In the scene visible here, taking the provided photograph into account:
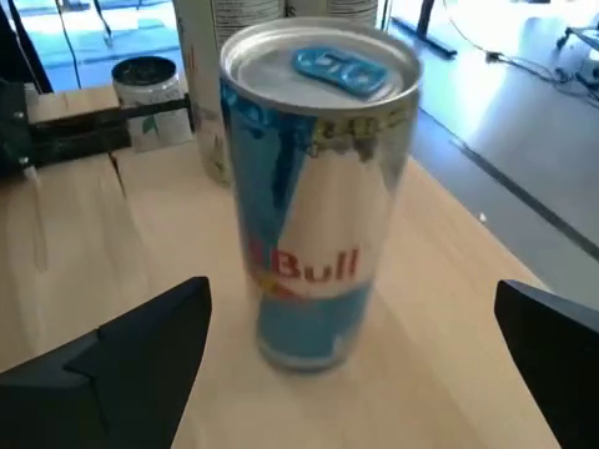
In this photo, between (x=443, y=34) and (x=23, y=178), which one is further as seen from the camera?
(x=443, y=34)

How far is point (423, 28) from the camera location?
116.83 inches

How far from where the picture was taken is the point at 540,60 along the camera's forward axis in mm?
2785

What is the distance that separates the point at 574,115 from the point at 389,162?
278.0cm

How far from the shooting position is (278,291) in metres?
0.14

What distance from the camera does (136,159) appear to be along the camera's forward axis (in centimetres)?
29.1

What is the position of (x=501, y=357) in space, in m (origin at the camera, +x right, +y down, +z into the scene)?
(0.097, 0.064, 0.188)

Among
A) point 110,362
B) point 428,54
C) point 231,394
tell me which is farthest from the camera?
point 428,54

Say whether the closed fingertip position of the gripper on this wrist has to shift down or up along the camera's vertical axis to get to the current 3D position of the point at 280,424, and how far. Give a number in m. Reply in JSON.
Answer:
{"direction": "down", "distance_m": 0.064}

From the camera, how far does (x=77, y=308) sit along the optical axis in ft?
1.23

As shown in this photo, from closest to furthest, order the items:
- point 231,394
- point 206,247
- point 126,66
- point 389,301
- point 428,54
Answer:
point 231,394, point 389,301, point 206,247, point 126,66, point 428,54

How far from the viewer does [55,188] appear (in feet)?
1.59

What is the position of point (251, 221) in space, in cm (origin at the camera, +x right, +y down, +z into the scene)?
(-1.4, -0.1, 12.2)

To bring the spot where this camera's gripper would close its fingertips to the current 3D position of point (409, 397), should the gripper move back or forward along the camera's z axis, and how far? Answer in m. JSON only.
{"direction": "forward", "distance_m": 0.067}

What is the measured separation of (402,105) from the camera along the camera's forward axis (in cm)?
9.4

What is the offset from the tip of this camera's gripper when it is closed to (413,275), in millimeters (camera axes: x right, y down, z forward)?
(46, 10, 113)

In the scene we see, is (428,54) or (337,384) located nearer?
(337,384)

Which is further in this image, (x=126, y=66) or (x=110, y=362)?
(x=126, y=66)

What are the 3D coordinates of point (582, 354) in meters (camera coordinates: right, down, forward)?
(0.054, 0.025, 0.073)

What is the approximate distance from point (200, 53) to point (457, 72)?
9.229 ft

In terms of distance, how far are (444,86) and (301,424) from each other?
2.66 meters

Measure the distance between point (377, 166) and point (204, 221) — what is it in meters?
0.17

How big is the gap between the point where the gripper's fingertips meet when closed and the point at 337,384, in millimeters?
88

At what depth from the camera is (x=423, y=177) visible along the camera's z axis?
0.28 meters

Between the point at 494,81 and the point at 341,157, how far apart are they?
2.91m

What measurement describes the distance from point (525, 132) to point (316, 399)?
93.99 inches

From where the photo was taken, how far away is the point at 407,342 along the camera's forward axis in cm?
19.3
